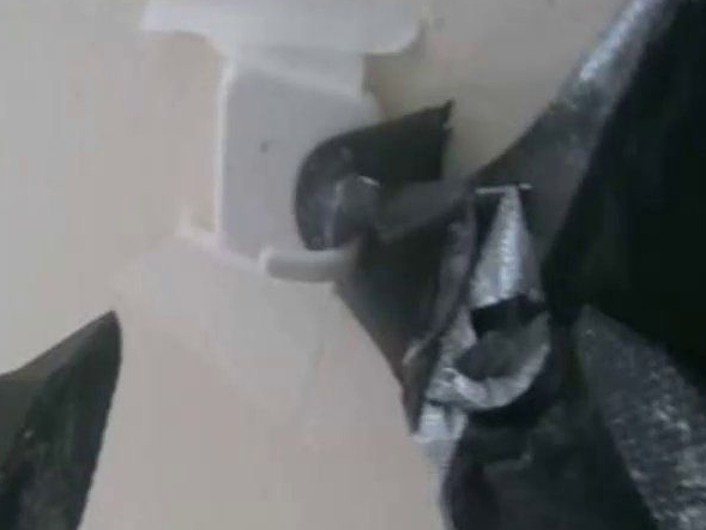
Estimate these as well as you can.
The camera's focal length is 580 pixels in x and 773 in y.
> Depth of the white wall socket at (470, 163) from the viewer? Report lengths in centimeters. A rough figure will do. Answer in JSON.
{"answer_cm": null}
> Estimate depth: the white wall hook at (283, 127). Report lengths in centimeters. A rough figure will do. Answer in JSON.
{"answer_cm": 18}
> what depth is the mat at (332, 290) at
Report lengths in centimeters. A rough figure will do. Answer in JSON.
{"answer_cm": null}
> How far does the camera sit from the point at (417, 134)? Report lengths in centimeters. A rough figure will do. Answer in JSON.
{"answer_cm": 17}
